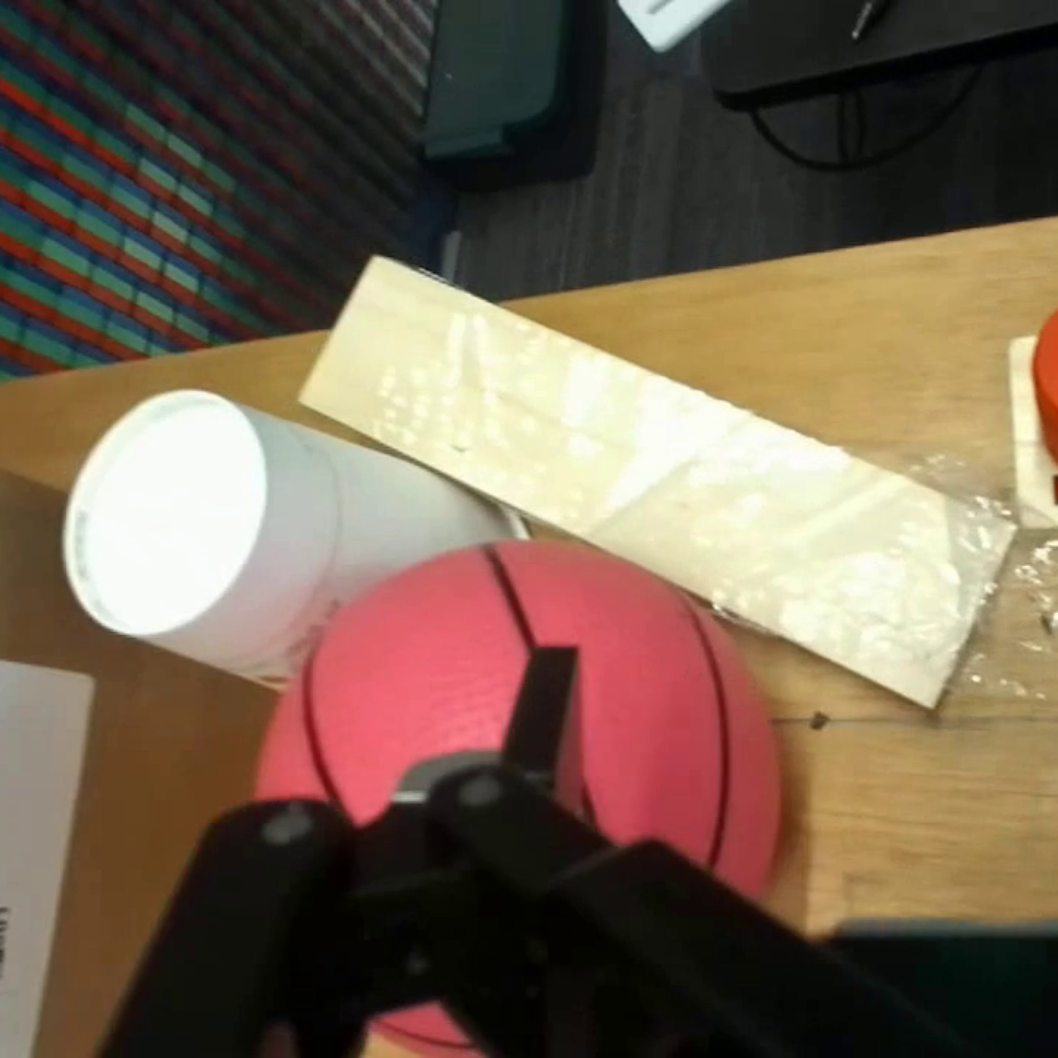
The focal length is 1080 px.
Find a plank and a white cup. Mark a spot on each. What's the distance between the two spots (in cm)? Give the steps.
Plank: pixel (825, 548), depth ≈ 28.7 cm
White cup: pixel (244, 519), depth ≈ 24.6 cm
Offset in the image plane ≈ 13.9 cm
Depth offset = 28.7 - 24.6 = 4.1 cm
Total distance = √(offset in the image plane² + depth offset²) = √(13.9² + 4.1²) = 14.5 cm
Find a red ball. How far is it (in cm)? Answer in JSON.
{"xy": [420, 659], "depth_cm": 21.6}
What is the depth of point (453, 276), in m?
1.476
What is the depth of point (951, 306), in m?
0.315
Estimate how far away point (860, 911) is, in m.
0.281
